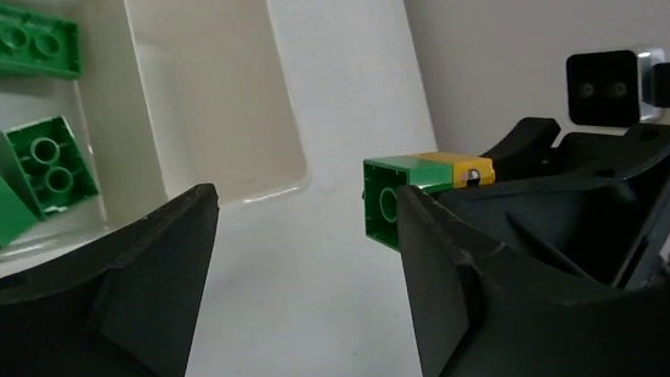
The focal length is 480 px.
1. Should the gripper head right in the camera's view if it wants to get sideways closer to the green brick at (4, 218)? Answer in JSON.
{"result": "no"}
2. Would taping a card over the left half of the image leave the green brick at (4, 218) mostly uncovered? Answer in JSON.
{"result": "no"}
